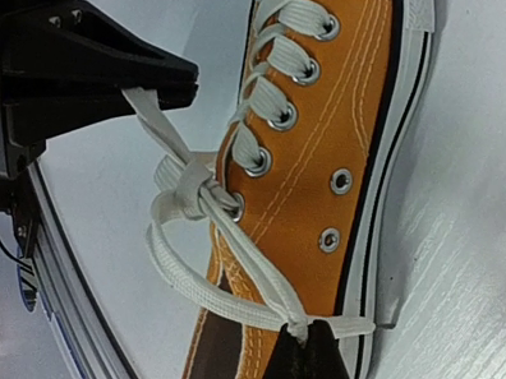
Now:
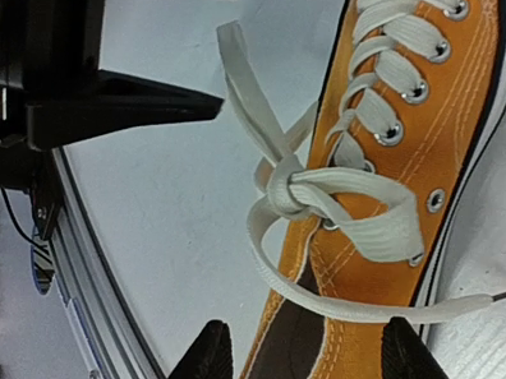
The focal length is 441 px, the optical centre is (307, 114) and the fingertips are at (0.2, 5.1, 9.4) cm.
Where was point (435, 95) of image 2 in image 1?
[326, 73]
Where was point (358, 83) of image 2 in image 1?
[254, 73]
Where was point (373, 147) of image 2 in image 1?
[267, 134]
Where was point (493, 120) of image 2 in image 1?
[405, 91]
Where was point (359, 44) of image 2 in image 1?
[258, 35]
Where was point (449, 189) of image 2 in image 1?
[358, 168]
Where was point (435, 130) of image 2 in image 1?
[330, 109]
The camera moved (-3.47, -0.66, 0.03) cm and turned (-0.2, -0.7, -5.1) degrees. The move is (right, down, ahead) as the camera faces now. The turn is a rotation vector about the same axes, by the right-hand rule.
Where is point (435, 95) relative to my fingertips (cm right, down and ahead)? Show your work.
Match in image 1: (326, 73)
Lens distortion: small
Corrected for the turn = (326, 73) rotated by (0.2, 0.7, 5.1) degrees = (335, 74)
Parallax in x = 335 − 435 = -100 px
Pixels from centre = 335 − 307 = 28 px
Depth = (focal length × move right − pixels from centre × move ahead) / parallax = (441 × (-3.47) − 28 × 0.03) / (-100) = (-1530.27 − 0.84) / (-100) = -1531.11 / (-100) = 15.3 cm
Right of the camera = (x − centre x) × depth / focal length = (435 − 307) × 15.3 / 441 = 4.4 cm
Down from the camera = (y − centre y) × depth / focal length = (95 − 114) × 15.3 / 441 = -0.7 cm
From the fingertips = (right, down, depth) − fingertips = (4.4, -0.7, 15.3) − (0.2, 5.1, 9.4) = (4.2, -5.8, 5.9) cm
Between the fingers? no
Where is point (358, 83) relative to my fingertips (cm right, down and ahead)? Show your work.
Match in image 1: (254, 73)
Lens distortion: small
Corrected for the turn = (254, 73) rotated by (0.2, 0.7, 5.1) degrees = (263, 67)
Parallax in x = 263 − 358 = -95 px
Pixels from centre = 263 − 307 = -44 px
Depth = (focal length × move right − pixels from centre × move ahead) / parallax = (441 × (-3.47) − (-44) × 0.03) / (-95) = (-1530.27 − (-1.32)) / (-95) = -1528.95 / (-95) = 16.1 cm
Right of the camera = (x − centre x) × depth / focal length = (358 − 307) × 16.1 / 441 = 1.9 cm
Down from the camera = (y − centre y) × depth / focal length = (83 − 114) × 16.1 / 441 = -1.1 cm
From the fingertips = (right, down, depth) − fingertips = (1.9, -1.1, 16.1) − (0.2, 5.1, 9.4) = (1.7, -6.2, 6.7) cm
Between the fingers? no
